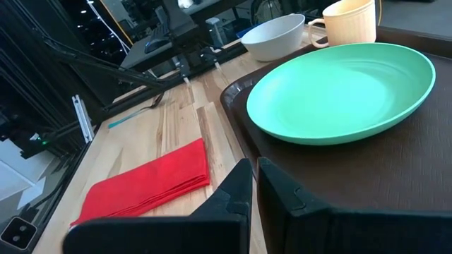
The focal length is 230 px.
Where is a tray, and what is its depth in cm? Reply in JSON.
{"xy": [385, 171], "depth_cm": 24.3}
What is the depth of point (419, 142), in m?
0.25
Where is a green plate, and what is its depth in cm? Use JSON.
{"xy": [346, 90], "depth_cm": 36.3}
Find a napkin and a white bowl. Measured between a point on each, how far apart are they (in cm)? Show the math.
Napkin: pixel (132, 192), depth: about 37.4 cm
White bowl: pixel (272, 39), depth: about 53.1 cm
Offset across the image: about 40.3 cm
Depth offset = 53.1 - 37.4 = 15.7 cm
Straight-line distance = sqrt(offset across the image^2 + depth offset^2) = sqrt(40.3^2 + 15.7^2) = 43.3 cm
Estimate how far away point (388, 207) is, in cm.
21.5
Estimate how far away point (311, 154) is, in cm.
30.1
